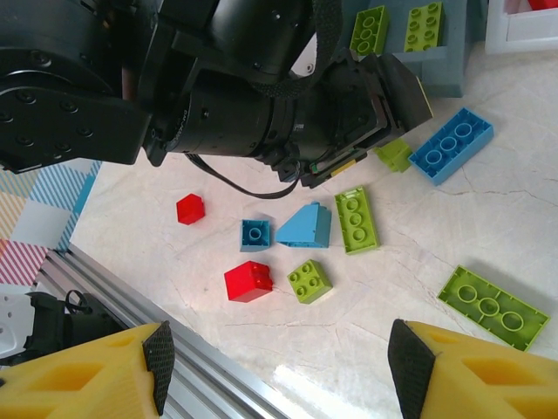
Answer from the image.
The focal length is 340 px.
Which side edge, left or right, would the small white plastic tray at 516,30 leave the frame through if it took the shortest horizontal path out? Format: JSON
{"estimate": "right"}
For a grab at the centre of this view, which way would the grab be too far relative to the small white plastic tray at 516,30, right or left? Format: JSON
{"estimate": "left"}
